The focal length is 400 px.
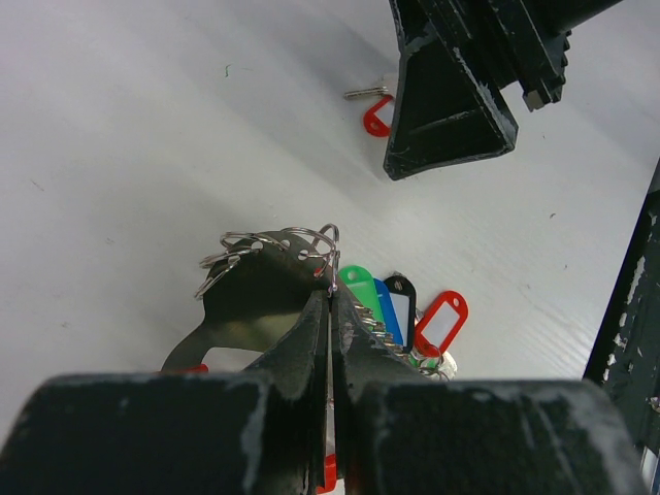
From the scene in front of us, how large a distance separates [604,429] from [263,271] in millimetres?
179

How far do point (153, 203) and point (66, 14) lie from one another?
0.120 metres

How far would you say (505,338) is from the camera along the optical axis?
10.12 inches

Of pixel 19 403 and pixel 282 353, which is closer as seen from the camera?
pixel 282 353

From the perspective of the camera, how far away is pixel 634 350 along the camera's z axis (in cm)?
28.6

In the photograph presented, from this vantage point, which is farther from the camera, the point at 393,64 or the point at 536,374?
the point at 393,64

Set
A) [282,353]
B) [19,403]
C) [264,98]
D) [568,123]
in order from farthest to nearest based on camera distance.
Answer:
1. [568,123]
2. [264,98]
3. [19,403]
4. [282,353]

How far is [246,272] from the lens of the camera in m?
0.201

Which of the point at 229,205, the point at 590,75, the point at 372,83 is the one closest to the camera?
the point at 229,205

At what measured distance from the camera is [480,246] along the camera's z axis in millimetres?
269

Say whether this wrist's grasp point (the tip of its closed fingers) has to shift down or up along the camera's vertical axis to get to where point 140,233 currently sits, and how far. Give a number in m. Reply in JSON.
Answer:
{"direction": "up", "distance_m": 0.026}

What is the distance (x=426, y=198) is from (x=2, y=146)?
23.4cm

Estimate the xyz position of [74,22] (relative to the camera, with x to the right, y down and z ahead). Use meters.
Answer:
(-0.146, -0.125, 0.221)

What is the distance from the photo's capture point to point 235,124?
23.6 centimetres

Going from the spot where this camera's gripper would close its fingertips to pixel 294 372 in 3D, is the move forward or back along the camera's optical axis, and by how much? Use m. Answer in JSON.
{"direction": "back", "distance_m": 0.074}

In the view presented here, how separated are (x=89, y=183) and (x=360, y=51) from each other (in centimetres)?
19.3

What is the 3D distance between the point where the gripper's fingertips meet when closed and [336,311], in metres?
0.032

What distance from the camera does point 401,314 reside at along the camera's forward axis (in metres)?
0.231

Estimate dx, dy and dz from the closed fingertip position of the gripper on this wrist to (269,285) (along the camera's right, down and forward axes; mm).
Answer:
(-30, 0, 49)

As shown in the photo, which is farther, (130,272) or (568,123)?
(568,123)

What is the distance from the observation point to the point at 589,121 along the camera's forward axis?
1.114 feet

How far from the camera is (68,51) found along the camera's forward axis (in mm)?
216

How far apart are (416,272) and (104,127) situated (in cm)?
19.3

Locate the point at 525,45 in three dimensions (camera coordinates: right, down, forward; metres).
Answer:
(0.076, -0.081, 0.160)

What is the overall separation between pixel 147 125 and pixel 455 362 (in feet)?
0.731

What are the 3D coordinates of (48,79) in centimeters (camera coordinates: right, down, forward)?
(-15.1, -8.8, 20.9)

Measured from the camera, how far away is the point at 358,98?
269 millimetres
